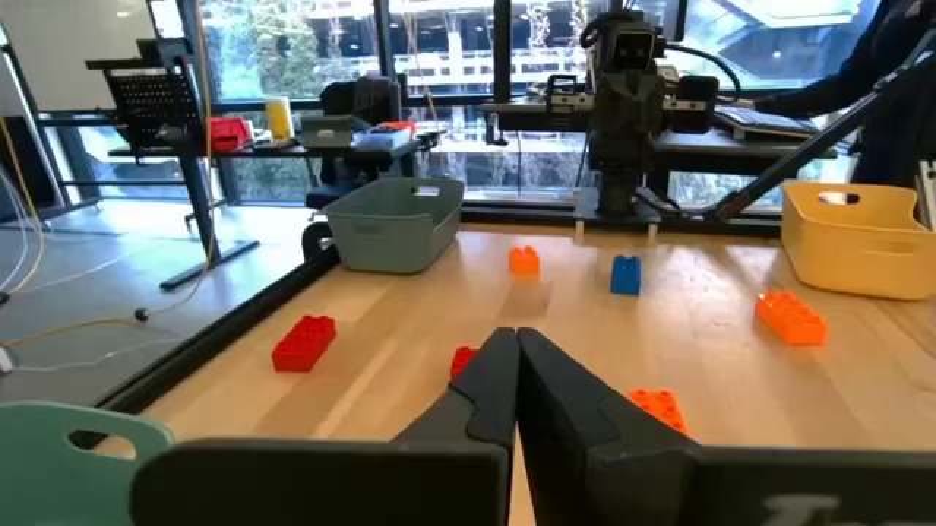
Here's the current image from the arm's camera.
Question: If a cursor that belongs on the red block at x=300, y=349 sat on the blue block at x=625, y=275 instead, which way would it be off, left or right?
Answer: right

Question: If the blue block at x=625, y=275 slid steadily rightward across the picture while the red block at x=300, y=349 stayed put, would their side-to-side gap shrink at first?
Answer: no

